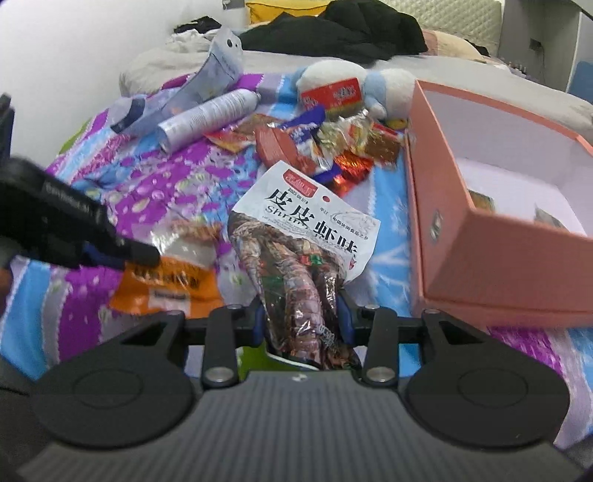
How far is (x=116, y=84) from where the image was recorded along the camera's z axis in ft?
3.494

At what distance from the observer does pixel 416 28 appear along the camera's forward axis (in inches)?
26.16

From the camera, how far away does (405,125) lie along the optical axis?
450 mm

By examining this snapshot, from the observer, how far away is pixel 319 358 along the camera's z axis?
0.108m

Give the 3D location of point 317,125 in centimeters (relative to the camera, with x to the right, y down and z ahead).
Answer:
(2.5, -15.5, 39.1)

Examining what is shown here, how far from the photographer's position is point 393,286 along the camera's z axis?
230 mm

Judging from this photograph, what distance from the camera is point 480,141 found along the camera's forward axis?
0.357 metres

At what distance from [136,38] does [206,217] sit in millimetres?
1581

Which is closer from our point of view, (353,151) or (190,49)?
(353,151)

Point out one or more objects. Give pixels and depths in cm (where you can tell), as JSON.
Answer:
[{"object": "shrimp-flavour bag", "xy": [300, 241]}, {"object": "white spray can", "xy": [208, 118], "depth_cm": 43.2}]

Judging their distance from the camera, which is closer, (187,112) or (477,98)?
(477,98)

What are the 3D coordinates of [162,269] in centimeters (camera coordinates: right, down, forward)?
(-10.9, 3.2, 19.7)

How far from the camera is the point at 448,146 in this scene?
17.7 cm

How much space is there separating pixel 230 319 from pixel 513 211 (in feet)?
1.271

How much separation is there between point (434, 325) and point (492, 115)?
407mm

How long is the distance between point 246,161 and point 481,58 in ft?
3.835

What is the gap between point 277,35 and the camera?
0.663m

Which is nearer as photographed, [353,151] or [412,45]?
[353,151]
